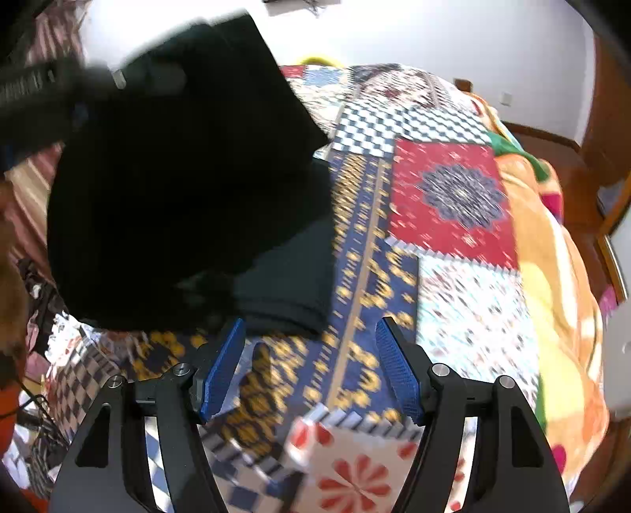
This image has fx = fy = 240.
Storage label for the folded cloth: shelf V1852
Does the camera see the quilt at column 454, row 205 from a shorter distance than the point at column 376, row 176? Yes
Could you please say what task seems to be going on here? Black cloth seems to be being folded or handled over a bed.
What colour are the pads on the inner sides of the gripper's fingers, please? Blue
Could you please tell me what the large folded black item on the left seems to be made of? It seems to be made of soft fabric.
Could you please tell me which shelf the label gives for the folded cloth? Shelf V1852
